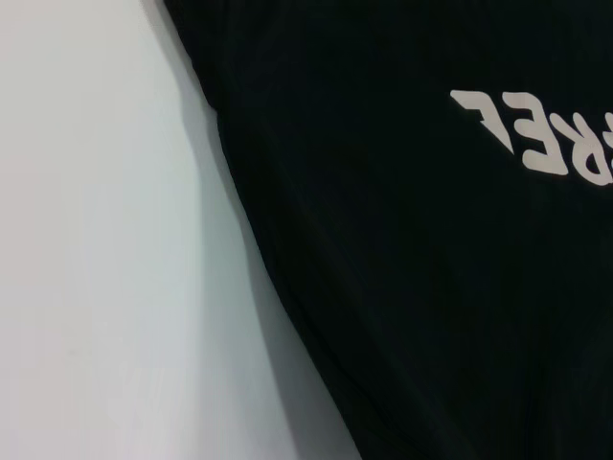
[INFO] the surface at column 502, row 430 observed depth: 24.1 cm
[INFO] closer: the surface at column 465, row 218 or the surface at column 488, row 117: the surface at column 465, row 218
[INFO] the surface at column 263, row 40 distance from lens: 25.4 cm
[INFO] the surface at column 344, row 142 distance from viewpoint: 25.6 cm
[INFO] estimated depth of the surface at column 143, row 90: 23.0 cm
